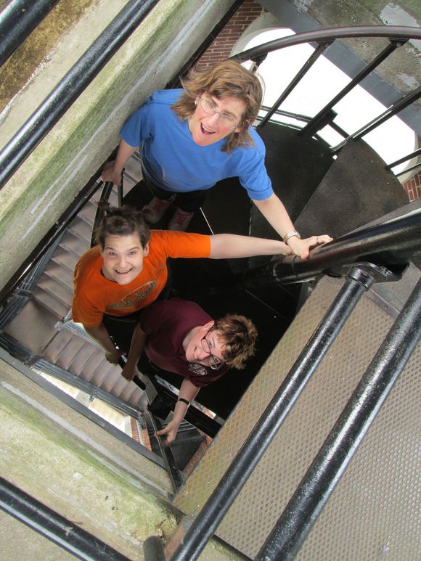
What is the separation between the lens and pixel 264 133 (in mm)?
4410

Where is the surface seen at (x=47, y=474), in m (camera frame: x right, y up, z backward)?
(-0.44, -0.52, -1.12)

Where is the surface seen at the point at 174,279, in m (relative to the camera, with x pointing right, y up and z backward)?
(-0.32, 0.01, -3.78)

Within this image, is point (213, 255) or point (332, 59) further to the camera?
point (332, 59)

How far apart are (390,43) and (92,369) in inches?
272

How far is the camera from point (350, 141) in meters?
4.02

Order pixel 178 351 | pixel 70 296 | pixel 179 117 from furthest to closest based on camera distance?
pixel 70 296 → pixel 178 351 → pixel 179 117

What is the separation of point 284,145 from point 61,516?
168 inches

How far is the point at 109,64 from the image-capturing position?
5.35 feet

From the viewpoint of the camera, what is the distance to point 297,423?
1690mm

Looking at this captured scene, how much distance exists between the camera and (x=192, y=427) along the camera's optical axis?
13.1 ft

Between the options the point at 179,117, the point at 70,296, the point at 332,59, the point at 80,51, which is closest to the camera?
the point at 80,51

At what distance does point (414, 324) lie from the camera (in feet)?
2.92

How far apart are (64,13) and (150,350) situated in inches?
70.4

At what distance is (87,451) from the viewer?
53.0 inches

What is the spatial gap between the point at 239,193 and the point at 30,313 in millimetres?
3496

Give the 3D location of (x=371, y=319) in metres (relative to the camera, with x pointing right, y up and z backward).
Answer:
(0.70, -0.17, -1.83)

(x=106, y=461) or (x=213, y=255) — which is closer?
(x=106, y=461)

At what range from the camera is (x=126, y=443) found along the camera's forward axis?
82.9 inches

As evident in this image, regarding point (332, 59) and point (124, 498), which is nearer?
point (124, 498)

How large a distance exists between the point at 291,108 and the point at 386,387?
9.09 meters

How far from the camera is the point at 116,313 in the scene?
260cm

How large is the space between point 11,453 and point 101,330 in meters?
1.50
